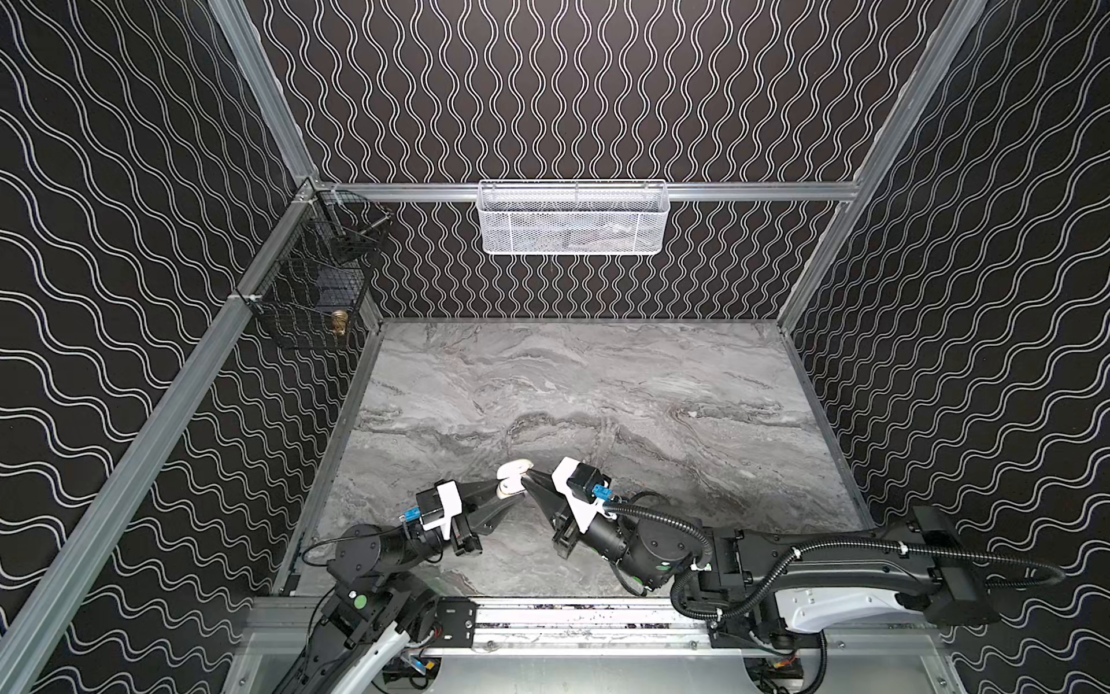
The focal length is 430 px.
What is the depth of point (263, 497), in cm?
80.7
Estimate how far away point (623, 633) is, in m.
0.752
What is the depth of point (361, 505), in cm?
89.8
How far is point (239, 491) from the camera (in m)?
0.754
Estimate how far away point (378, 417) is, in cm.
103.1
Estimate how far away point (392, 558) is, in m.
0.518
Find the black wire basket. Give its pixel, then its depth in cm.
(323, 258), 101.8 cm
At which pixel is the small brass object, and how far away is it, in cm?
(340, 317), 83.4 cm
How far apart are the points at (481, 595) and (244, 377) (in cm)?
56.9
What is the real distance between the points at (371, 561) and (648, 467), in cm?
62.3
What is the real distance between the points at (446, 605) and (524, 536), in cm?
18.4
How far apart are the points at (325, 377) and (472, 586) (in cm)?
59.2
